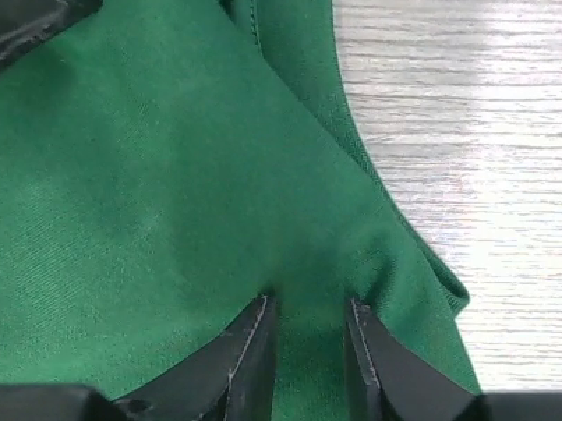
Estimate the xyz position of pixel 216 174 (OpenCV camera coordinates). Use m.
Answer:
(-0.017, -0.009, 0.149)

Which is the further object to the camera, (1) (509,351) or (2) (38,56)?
(1) (509,351)

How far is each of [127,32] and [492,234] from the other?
0.12m

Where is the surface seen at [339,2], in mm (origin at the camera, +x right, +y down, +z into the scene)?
(17, -59, 158)

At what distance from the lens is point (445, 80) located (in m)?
0.16

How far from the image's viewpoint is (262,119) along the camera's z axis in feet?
0.49

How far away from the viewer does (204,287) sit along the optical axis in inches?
6.10

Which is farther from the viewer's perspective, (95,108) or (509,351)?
(509,351)

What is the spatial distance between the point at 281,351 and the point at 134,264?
4.8cm

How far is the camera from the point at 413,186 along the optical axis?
166 mm

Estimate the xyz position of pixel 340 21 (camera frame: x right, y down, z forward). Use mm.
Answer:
(17, -54, 159)

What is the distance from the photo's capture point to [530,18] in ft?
0.51

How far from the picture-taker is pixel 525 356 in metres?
0.17

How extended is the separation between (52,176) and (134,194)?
2.4cm

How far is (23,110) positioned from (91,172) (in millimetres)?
24

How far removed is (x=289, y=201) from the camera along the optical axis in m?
0.15

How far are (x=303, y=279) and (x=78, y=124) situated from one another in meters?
0.07

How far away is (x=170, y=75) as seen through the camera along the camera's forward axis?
5.70 inches

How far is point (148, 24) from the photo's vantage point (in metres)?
0.14

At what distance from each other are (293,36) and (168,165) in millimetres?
50
